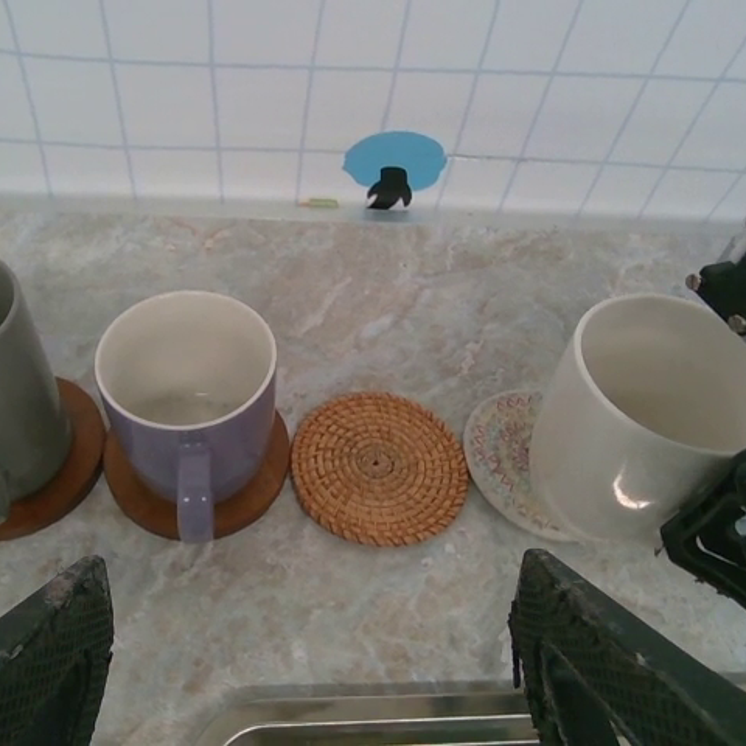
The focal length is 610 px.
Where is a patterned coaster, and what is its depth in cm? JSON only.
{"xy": [493, 443], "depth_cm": 38.0}
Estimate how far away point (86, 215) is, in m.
0.51
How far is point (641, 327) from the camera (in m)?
0.26
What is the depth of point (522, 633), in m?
0.09
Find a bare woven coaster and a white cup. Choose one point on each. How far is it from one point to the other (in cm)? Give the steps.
Bare woven coaster: at (378, 467), depth ≈ 36.7 cm
White cup: at (656, 412), depth ≈ 28.5 cm
Gap across the image ≈ 12.7 cm
Depth gap = 36.7 − 28.5 = 8.2 cm
Distance = √(gap across the image² + depth gap²) = √(12.7² + 8.2²) = 15.1 cm
